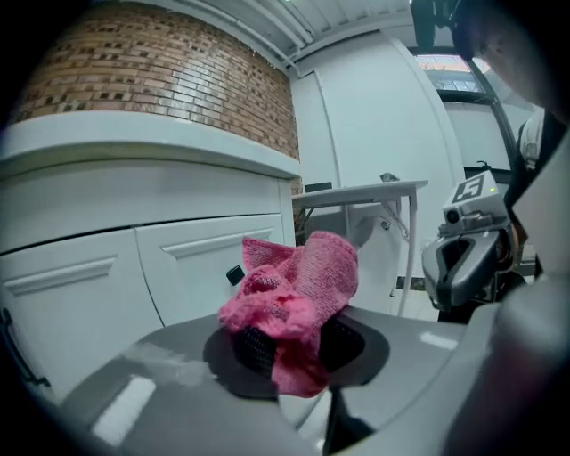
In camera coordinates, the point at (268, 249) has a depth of 0.113 m.
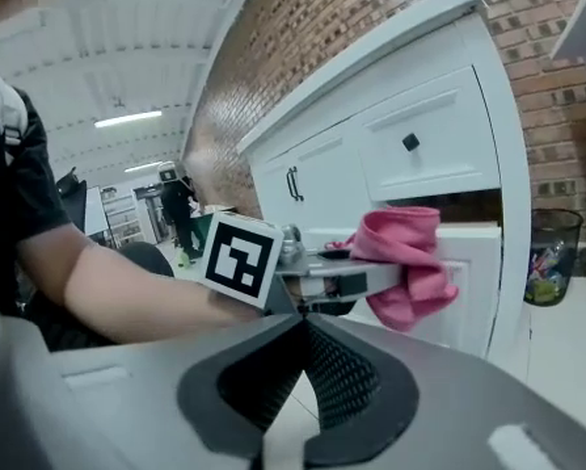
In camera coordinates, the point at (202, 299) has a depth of 0.188 m.
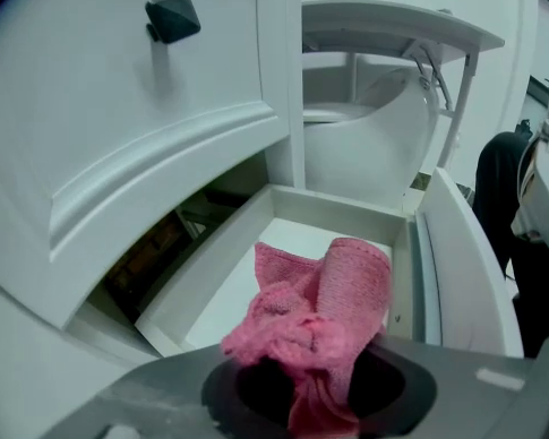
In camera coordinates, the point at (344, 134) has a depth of 0.470 m.
